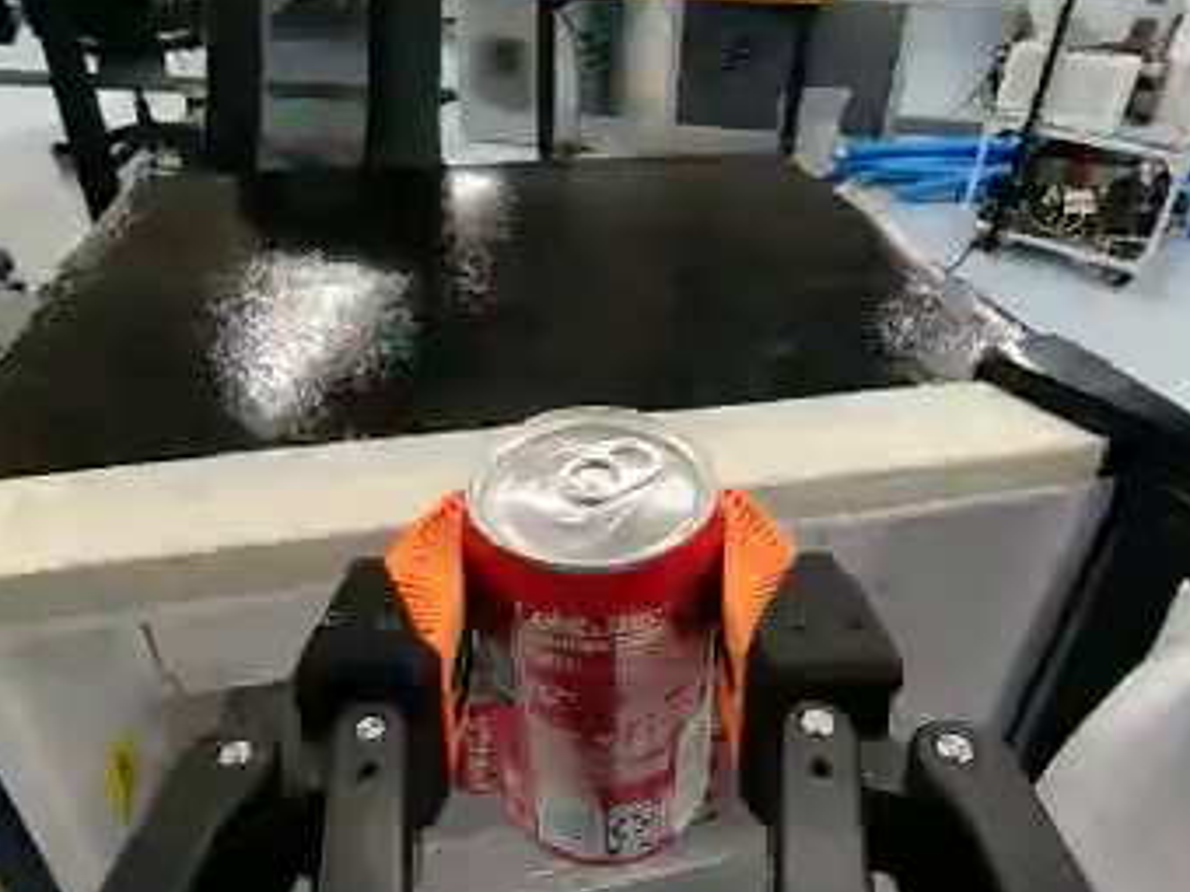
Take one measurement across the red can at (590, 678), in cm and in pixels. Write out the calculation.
True span ≈ 11.1 cm
Endpoints: (588, 858), (594, 411)
Span in the image = √((594 − 588)² + (858 − 411)²) = 447 px
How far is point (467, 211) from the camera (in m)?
0.519
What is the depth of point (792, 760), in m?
0.122
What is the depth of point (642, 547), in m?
0.165
